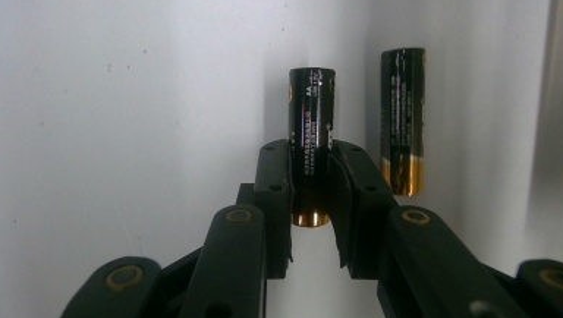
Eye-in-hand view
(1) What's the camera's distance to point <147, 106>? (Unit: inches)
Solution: 4.3 inches
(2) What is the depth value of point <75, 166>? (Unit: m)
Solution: 0.112 metres
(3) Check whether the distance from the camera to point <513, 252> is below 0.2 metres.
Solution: yep
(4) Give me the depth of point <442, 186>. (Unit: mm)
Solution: 124 millimetres
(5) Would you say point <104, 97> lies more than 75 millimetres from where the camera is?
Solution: yep
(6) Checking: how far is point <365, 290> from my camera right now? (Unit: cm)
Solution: 13.0 centimetres
